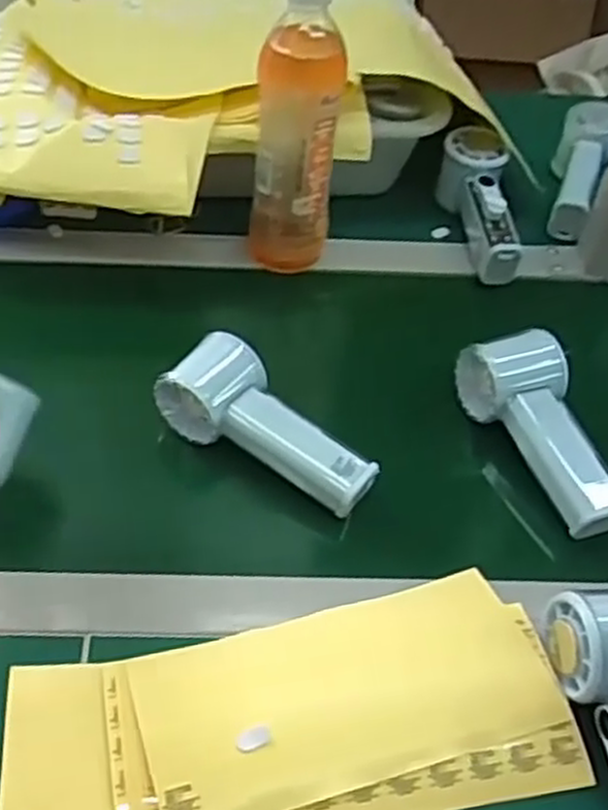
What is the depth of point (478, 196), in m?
0.67
